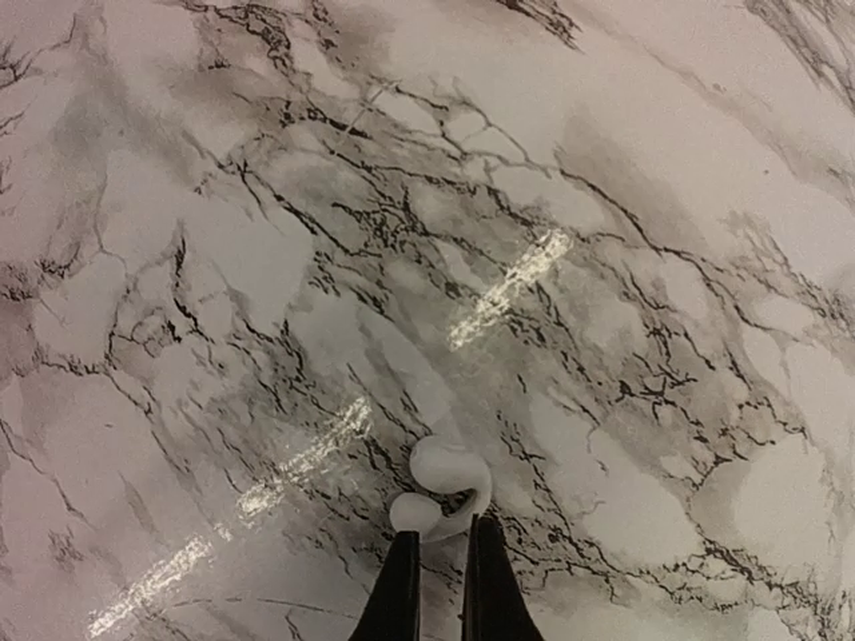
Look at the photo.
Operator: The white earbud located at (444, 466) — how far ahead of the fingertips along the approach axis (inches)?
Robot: 0.9 inches.
